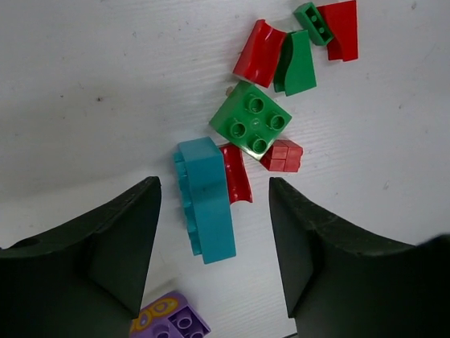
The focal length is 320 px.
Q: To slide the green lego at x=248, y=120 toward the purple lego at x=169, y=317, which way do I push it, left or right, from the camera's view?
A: Left.
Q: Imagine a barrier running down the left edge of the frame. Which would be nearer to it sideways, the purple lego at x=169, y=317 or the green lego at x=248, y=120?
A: The purple lego.
